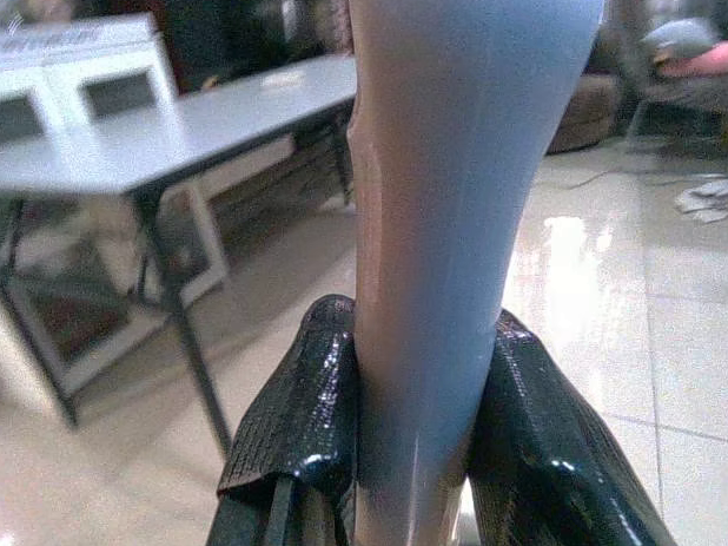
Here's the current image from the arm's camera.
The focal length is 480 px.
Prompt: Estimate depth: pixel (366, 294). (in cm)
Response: 6.5

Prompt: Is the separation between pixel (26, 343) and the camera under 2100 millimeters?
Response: yes

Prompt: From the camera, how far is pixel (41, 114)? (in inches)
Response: 41.4

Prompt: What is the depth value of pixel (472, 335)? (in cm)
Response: 6.2

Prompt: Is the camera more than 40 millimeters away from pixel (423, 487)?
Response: yes

